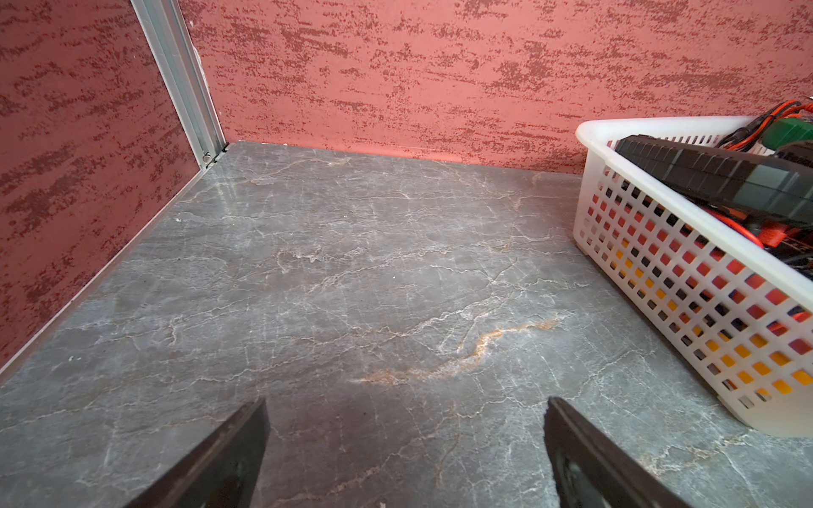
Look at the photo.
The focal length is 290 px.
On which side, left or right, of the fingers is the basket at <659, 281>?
Right, judging by the image.

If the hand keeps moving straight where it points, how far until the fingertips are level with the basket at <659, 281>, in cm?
12.1 cm ahead.

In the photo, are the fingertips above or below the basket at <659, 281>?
The fingertips appear below the basket at <659, 281> in the photo.

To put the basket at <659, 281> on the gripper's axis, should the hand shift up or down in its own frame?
Go down.

